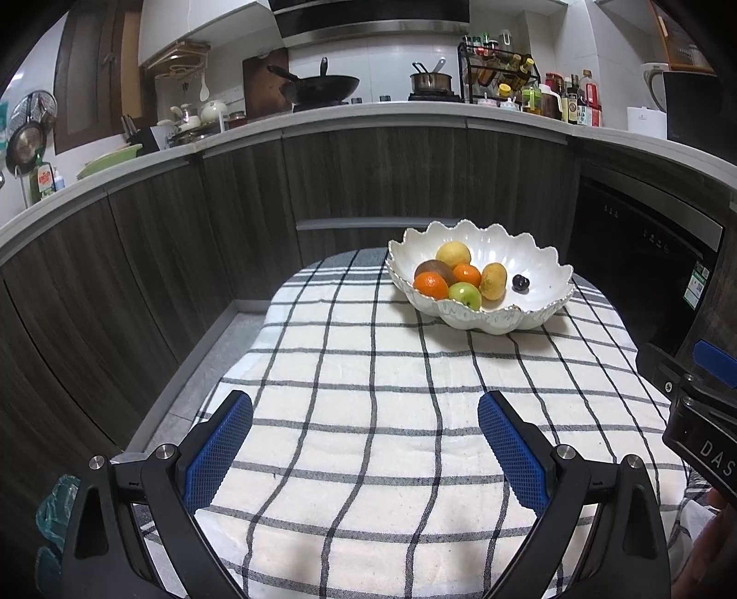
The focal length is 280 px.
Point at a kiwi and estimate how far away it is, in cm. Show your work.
Pixel: (438, 267)
Opposite edges: (417, 267), (454, 275)
Apparent size = √((454 − 417)² + (275 − 267)²) = 38 px
Physical size ≈ 5.3 cm
Distance from the camera = focal length × physical size ÷ apparent size = 280 × 5.3 ÷ 38 = 39.1 cm
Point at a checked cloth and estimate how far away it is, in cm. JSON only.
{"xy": [364, 483], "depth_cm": 20.2}
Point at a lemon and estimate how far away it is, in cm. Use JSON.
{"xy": [492, 285], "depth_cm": 35.4}
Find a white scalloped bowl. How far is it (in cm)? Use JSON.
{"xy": [518, 310], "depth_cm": 26.8}
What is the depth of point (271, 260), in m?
1.06
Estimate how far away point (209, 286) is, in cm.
103.4
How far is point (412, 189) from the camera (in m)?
0.83
